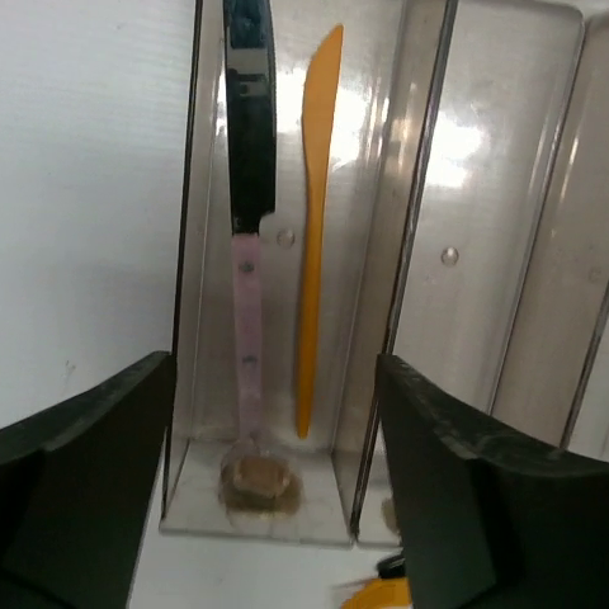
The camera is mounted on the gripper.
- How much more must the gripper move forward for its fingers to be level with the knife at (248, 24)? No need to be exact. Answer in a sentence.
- The knife at (248, 24) lies ahead of the gripper tips, along the gripper axis, by 91 millimetres.
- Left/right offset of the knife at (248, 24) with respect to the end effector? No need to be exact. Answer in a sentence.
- The off-center distance of the knife at (248, 24) from the gripper centerline is 9 millimetres left.
